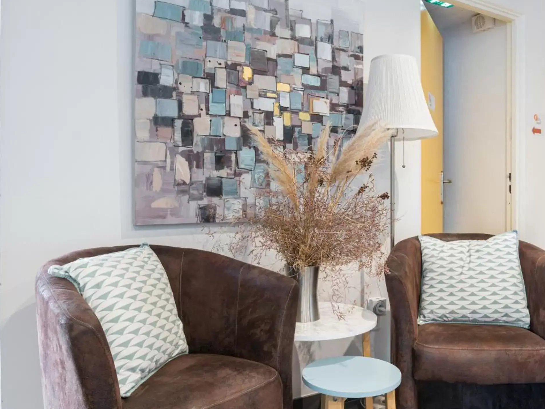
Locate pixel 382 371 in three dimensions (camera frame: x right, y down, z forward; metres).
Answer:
(0.38, 0.57, 1.69)

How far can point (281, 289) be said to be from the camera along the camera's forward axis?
1.63m

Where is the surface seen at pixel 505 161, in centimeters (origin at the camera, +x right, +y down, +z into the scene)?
(156, -29, 318)

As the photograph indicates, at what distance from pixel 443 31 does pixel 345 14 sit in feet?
5.42

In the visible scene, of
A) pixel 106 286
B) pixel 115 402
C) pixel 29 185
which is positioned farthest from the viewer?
pixel 29 185

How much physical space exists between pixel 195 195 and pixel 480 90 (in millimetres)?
2320

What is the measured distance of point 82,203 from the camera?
1.94 m

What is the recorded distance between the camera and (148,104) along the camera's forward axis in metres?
2.00

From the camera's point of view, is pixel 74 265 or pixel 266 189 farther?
pixel 266 189

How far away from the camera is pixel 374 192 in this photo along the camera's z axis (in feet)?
8.21

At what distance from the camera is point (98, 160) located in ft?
6.42

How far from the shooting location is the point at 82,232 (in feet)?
6.37

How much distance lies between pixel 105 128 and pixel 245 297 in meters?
0.84

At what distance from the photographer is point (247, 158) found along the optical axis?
217 cm

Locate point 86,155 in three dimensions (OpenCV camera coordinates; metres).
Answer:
(-0.68, -0.18, 1.94)

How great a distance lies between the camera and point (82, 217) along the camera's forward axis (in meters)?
1.94

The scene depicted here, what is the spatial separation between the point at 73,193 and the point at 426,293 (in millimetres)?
1502

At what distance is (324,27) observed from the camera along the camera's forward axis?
2.36 metres

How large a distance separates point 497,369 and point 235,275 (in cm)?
102

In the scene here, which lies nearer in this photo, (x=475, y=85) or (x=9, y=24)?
(x=9, y=24)

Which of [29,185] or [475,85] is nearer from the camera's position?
[29,185]

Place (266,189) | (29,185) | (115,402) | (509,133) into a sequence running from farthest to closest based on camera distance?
(509,133), (266,189), (29,185), (115,402)

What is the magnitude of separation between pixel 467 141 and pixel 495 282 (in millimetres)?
1639
